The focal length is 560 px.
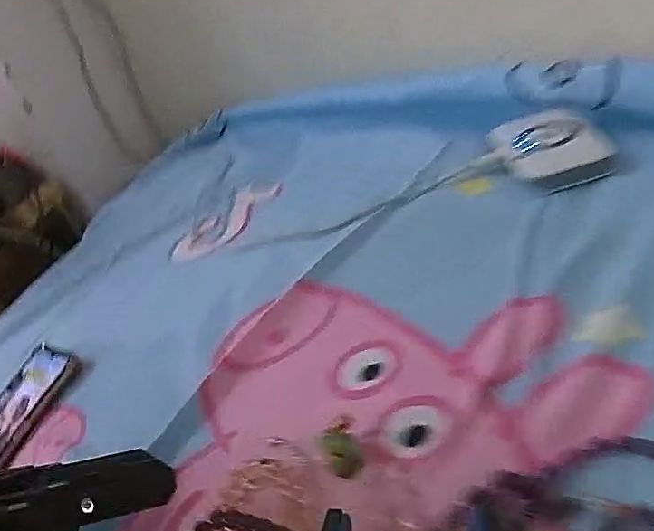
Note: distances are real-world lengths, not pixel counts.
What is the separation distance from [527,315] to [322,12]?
384 mm

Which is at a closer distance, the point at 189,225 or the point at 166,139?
the point at 189,225

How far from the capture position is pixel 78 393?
32.8cm

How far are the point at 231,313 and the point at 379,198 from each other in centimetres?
12.3

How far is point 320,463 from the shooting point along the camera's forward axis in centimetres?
20.1

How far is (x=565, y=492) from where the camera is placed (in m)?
0.149

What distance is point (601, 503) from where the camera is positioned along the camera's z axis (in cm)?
14.0

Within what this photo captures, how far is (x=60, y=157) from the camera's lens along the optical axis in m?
0.719

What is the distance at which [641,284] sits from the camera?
0.686ft

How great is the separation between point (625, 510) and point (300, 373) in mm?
154

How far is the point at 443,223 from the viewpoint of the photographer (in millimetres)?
311

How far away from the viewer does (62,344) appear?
404mm

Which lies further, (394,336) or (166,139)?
(166,139)

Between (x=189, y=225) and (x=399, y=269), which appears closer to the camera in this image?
(x=399, y=269)

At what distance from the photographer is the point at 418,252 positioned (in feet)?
0.970

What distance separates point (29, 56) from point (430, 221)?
63.4 centimetres

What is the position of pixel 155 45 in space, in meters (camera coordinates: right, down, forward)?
(-0.224, -0.291, 0.664)

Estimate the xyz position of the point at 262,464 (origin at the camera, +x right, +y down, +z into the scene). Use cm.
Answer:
(-2.7, 7.8, 21.3)

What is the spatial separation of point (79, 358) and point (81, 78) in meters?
0.505

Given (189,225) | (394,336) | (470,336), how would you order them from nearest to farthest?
1. (470,336)
2. (394,336)
3. (189,225)

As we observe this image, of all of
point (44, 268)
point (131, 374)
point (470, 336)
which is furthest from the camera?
point (44, 268)

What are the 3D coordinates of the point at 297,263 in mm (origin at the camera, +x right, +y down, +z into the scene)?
(-18, -1, 338)

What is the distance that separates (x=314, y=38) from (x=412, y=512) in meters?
0.464
